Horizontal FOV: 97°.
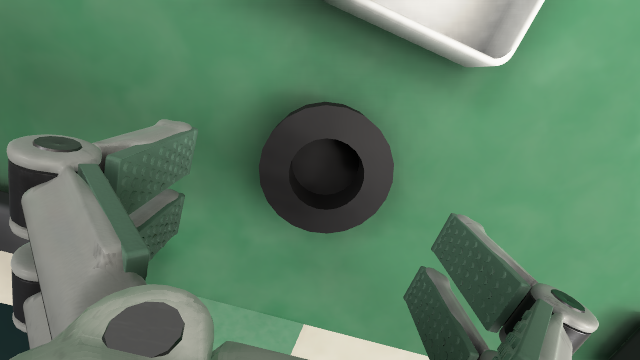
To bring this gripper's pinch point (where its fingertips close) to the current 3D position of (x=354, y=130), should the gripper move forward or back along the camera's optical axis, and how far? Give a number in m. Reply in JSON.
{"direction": "forward", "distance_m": 0.050}

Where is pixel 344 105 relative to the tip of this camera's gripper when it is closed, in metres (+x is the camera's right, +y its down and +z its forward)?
(0.019, -0.068, 0.059)

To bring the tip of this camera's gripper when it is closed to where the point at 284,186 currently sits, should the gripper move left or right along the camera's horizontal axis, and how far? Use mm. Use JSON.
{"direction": "left", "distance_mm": 20}

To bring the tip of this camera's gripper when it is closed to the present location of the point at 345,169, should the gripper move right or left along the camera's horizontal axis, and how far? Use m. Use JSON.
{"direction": "right", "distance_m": 0.022}

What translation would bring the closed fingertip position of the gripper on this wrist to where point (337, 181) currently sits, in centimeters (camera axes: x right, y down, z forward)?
(1.7, -1.8, 8.9)

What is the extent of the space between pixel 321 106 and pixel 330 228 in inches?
3.35

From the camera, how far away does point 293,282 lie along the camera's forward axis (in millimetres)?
252

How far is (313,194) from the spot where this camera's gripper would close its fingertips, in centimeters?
8.9

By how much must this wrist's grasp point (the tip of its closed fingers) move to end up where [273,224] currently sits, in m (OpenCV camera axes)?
(-0.035, 0.017, 0.104)

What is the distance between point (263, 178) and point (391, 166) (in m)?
0.085

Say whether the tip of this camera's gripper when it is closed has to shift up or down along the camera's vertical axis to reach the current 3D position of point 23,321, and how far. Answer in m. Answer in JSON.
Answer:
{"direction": "down", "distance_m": 0.017}

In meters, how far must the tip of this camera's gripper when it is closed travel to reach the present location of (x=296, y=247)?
0.119

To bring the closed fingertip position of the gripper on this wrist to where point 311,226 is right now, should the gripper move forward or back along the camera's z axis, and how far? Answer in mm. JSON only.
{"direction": "forward", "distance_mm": 74}

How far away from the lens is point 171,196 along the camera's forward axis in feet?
0.378

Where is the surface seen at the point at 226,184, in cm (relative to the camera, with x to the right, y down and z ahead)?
(-7.2, 0.3, 21.9)

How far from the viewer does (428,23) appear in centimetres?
17.8

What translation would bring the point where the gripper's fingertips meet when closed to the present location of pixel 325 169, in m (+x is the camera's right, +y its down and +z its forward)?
(0.007, -0.027, 0.085)

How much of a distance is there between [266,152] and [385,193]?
0.084 metres

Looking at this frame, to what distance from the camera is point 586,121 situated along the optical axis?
8.06 inches

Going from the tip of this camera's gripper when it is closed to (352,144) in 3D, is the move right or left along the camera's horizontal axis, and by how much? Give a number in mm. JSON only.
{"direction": "right", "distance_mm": 24}
